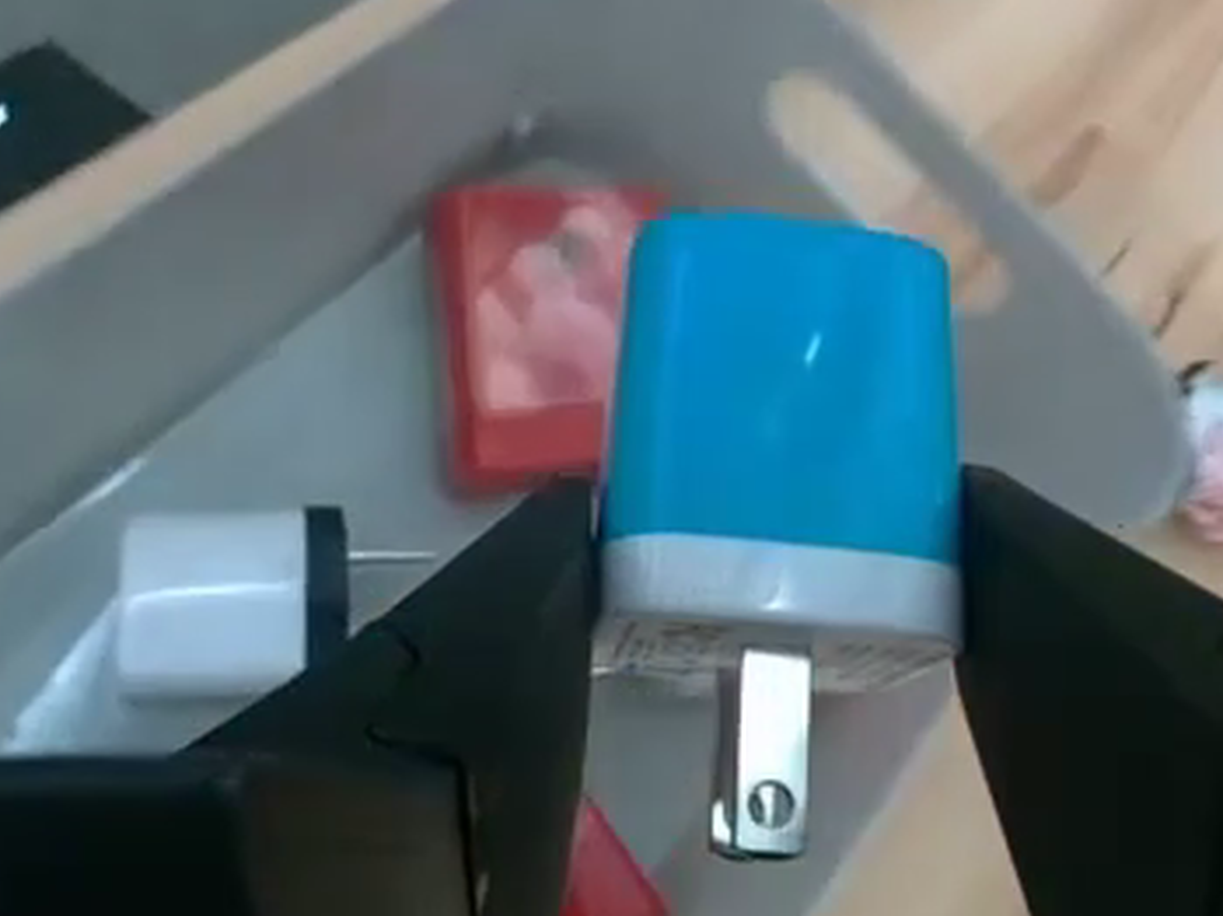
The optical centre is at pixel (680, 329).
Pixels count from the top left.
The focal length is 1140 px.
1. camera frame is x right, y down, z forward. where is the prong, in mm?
(6, 34, 93)
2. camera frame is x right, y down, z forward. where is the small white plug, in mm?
(-73, 45, 183)
